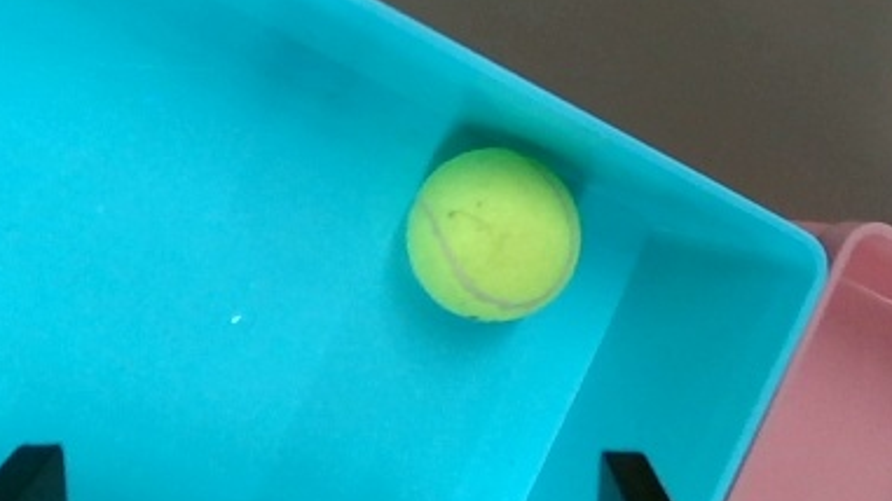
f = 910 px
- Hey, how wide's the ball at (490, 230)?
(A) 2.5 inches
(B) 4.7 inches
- (A) 2.5 inches
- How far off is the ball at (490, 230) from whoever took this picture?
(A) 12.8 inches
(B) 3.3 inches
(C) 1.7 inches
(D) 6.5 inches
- (A) 12.8 inches
